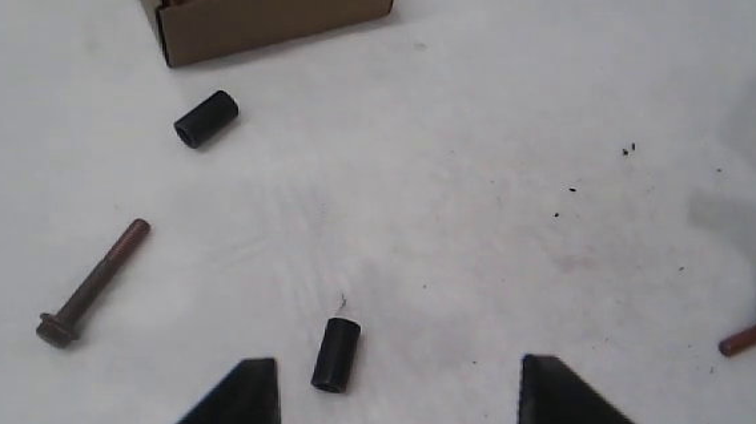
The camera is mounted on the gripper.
Ignore everything else; how wide is the black sleeve? Answer in a sentence.
Answer: It's about 1.8 cm across.
Along its longest axis, how long is the black sleeve? Answer in a sentence.
Answer: That's around 3.6 cm.
How far from the camera would you say the black sleeve is? Answer in a sentence.
Answer: The depth is 31.8 cm.
